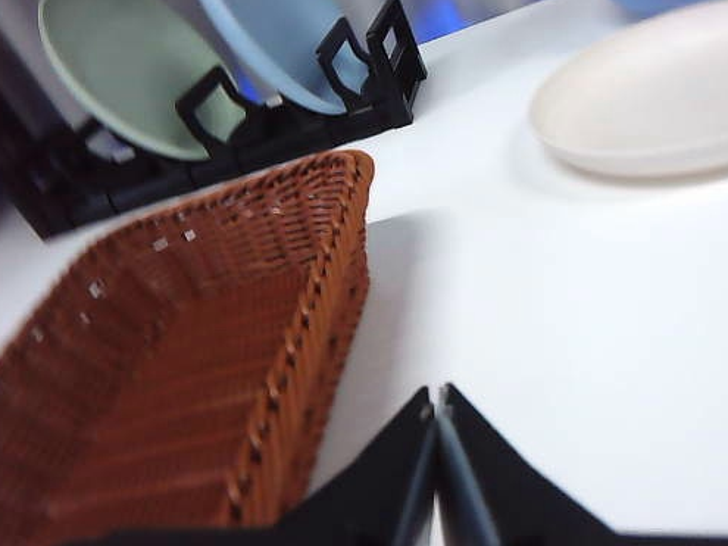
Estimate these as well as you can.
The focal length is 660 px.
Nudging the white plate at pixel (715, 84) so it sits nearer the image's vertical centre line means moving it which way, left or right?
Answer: left
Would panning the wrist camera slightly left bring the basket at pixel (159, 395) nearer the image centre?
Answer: yes
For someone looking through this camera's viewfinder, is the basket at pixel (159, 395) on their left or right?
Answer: left
